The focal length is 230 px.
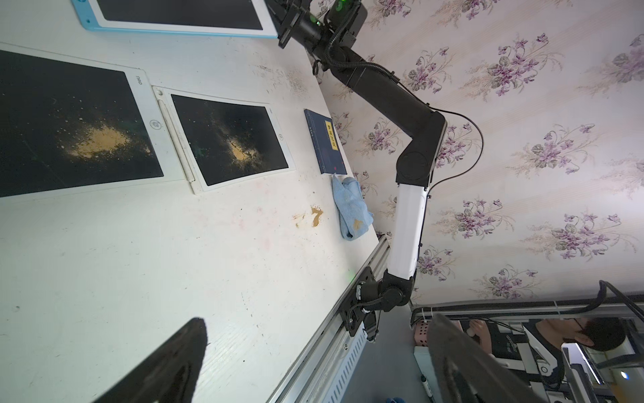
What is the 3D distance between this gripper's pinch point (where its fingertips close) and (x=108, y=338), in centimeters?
25.3

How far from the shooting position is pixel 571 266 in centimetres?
61.9

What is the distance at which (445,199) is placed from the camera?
2.445ft

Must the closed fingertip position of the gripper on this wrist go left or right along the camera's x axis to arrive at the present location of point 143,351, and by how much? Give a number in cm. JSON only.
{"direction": "left", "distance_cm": 18.4}

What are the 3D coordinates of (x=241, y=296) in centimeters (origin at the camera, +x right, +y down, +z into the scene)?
(-11.5, 13.8, 34.0)

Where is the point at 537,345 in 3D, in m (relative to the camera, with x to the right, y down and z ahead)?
(0.631, 0.392, 0.646)

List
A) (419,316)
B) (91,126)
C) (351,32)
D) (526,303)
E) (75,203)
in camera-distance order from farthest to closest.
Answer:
1. (419,316)
2. (526,303)
3. (351,32)
4. (91,126)
5. (75,203)

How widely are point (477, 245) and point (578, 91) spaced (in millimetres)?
441

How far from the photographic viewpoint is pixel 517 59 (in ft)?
1.954

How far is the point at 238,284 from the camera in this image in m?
0.342

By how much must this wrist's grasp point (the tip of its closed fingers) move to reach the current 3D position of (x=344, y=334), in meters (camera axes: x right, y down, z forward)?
(0.058, 0.232, 0.406)

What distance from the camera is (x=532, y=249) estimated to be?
65.6 cm

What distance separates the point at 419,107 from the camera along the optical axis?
1.392 ft

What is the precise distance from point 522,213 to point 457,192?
0.171 meters

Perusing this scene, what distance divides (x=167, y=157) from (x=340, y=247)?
42.8 cm

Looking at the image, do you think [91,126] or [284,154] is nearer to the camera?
[91,126]

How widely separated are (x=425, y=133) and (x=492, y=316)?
0.647 meters

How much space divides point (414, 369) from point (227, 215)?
760 mm

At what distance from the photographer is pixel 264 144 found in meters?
0.478

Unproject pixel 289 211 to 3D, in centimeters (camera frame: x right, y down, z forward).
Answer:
(-6.0, 2.6, 48.1)

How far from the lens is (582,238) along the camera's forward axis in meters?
0.598

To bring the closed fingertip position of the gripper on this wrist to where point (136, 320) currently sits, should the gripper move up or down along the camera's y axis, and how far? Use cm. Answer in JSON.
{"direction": "down", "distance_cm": 7.1}

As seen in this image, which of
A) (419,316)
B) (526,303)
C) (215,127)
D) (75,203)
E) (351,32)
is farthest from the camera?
(419,316)

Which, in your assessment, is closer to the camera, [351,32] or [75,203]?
[75,203]

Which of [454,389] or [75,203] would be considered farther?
[75,203]

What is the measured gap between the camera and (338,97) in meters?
0.852

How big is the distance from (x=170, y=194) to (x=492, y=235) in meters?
0.847
